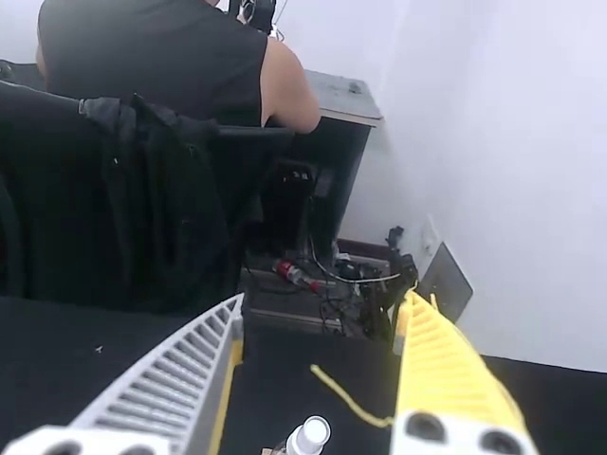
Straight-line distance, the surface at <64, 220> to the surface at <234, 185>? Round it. Approximately 0.3 meters
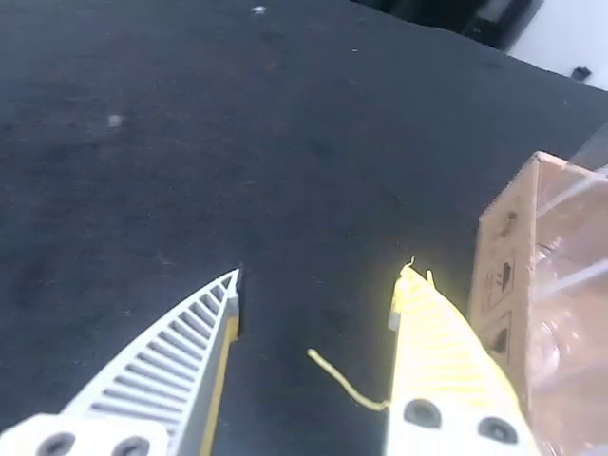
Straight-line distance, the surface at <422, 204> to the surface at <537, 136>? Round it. Approximately 0.1 meters
